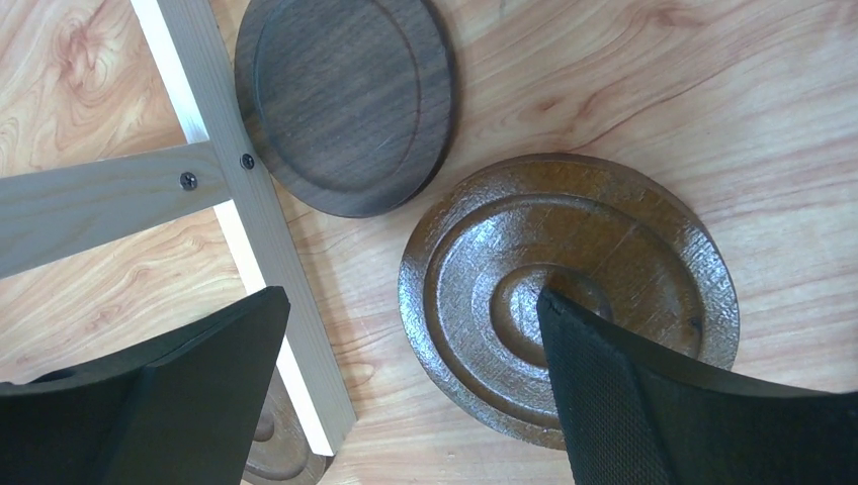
Along the tool axis, the grooved coaster at (559, 221) sits beyond the tool tip by 0.3 inches.
Relative to my fingers, the grooved coaster at (559, 221) is on my right.
Distance from the fingertips to the pale wooden slat at (73, 207): 3.9 inches.
